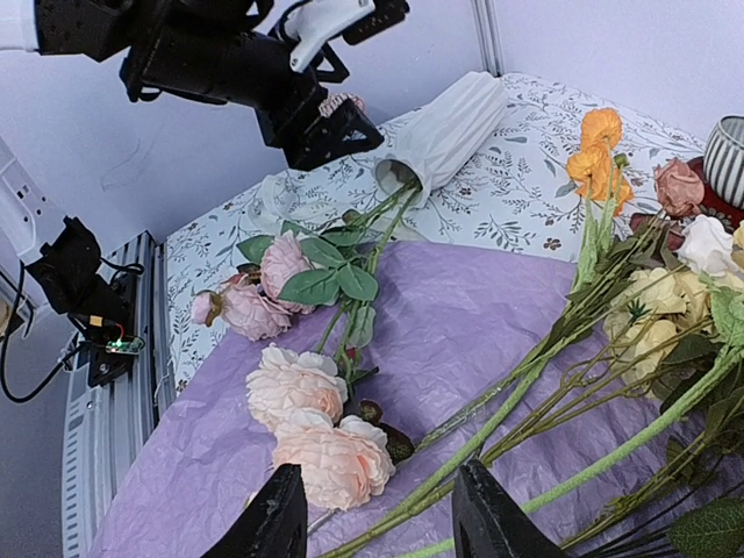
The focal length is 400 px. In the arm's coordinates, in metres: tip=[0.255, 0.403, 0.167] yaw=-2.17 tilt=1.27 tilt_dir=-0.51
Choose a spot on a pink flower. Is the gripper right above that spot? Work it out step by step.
Pink flower: at (344, 459)
Spot straight below the gripper: (442, 541)
Gap right in the picture: about -0.047 m
Gap up in the picture: about 0.046 m
Picture right, in the arm's axes = (cos(yaw), sin(yaw)) = (cos(-2.17), sin(-2.17)) = (-0.564, -0.826)
Picture up, in the arm's axes = (-sin(yaw), cos(yaw)) = (0.826, -0.564)
Move = gap right * picture right + gap up * picture up = -0.047 * (-0.564, -0.826) + 0.046 * (0.826, -0.564) = (0.065, 0.013) m
Goal = tip + move = (0.255, 0.403) + (0.065, 0.013) = (0.320, 0.416) m
Length of the move = sqrt(0.065^2 + 0.013^2) = 0.066 m
Lined up (within 0.02 m)? 0.066 >= 0.02, so no
